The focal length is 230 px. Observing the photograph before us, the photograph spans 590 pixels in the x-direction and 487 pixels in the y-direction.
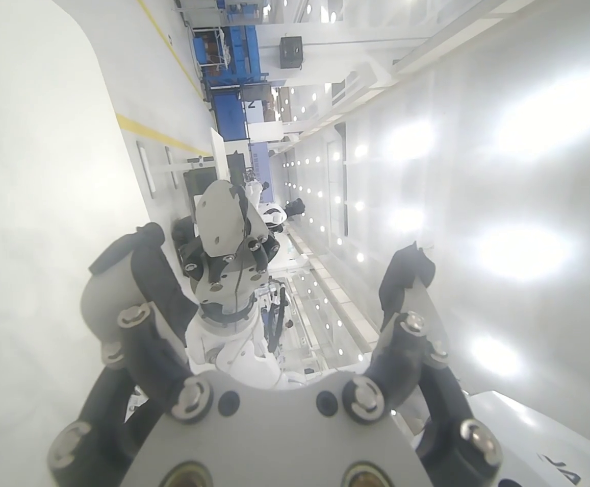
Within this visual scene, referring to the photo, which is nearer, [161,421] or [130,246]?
[161,421]

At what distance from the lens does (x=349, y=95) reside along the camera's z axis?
15.922ft

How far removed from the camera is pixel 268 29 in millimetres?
4504

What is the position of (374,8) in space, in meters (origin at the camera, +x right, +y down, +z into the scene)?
(1.433, -4.298, 4.216)

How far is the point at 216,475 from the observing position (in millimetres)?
51

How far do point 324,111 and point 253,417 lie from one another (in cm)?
680.1

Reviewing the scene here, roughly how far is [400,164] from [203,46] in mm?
4915

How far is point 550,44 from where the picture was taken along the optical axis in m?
2.098

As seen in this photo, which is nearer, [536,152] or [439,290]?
[536,152]

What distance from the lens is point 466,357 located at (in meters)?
3.469

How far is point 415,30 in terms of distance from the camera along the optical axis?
12.187 feet

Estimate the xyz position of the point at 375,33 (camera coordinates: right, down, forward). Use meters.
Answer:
(1.350, -3.557, 3.903)

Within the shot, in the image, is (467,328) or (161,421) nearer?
(161,421)

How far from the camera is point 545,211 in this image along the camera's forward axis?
2.171 m

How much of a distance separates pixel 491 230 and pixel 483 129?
1120 mm

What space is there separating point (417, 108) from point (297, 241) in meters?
5.143

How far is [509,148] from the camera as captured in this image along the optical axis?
236.0 centimetres
